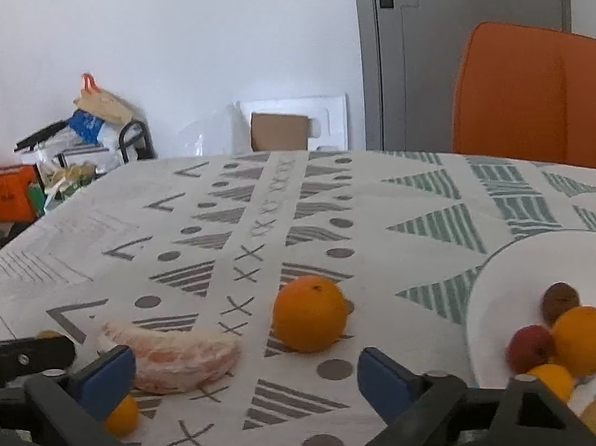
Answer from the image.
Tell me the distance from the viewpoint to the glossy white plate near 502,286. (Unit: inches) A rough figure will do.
Around 8 inches.

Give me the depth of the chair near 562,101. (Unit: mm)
Around 523 millimeters.

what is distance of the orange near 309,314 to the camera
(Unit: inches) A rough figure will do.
Around 8 inches.

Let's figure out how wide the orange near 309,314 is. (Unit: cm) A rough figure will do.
Around 4 centimeters.

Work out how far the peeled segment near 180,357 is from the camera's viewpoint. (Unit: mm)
Around 206 millimeters.

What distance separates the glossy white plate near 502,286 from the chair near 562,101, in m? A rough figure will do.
Around 0.61 meters.

